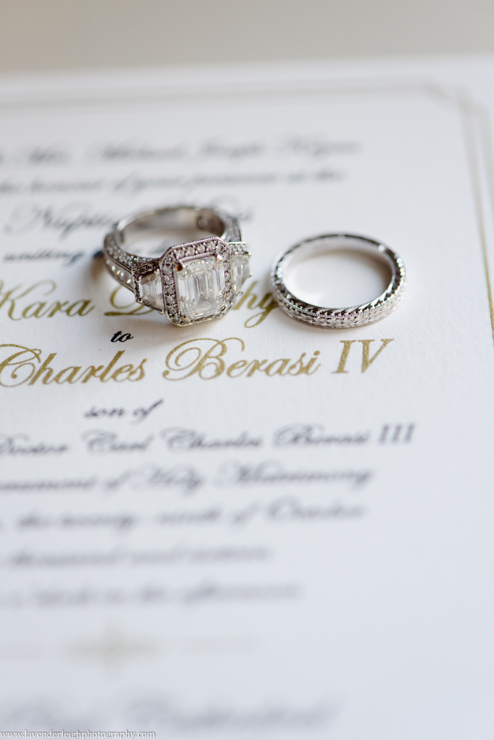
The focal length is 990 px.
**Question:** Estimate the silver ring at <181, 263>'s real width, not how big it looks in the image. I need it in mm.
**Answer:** 22

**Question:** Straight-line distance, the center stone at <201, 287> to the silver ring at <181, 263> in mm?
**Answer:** 5

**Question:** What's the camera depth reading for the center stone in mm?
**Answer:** 149

